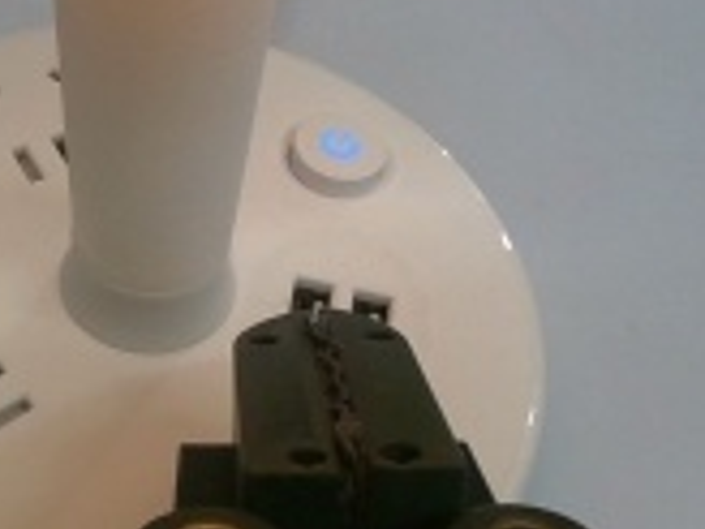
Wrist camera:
Say the depth of the surface at [449, 273]. Report lengths in cm. Number only.
Answer: 14.2
Which of the surface at [174, 518] and the surface at [36, 513] is at the greater distance from the camera?
Answer: surface at [36, 513]
How far does the camera sit from the surface at [156, 303]? Report lengths in cm. Number only.
Answer: 11.7
Compute the depth of the surface at [367, 470] in camera coordinates. Report lengths in cm. Number only.
Answer: 7.8
Can you tell how far the surface at [217, 397] is from the camera? Report lengths in cm. Number only.
Answer: 11.9
